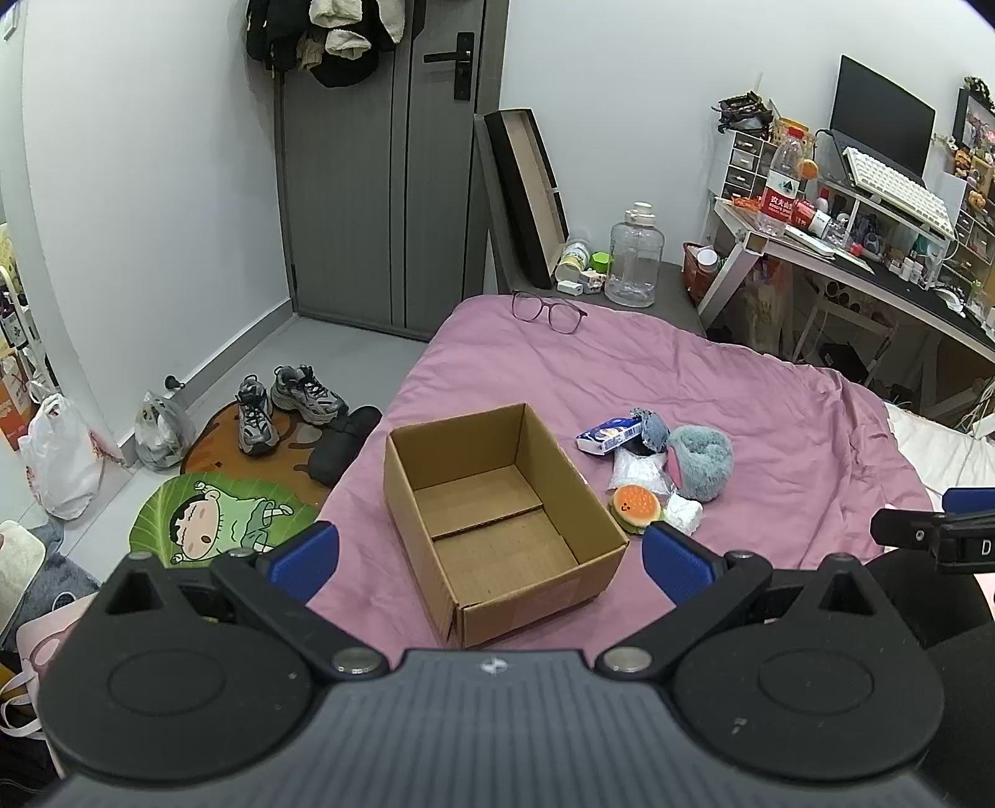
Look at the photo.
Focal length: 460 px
With col = int(2 * x / width), which index would the fluffy grey-blue plush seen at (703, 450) get, column 1 or column 0?
a. column 0
b. column 1

b

Would a sleeve tailored to the box seen at (509, 539) be too loose on the fluffy grey-blue plush?
a. yes
b. no

a

In a smallest-to-largest lineup, would putting the box seen at (509, 539) before the fluffy grey-blue plush be a mistake?
a. no
b. yes

b

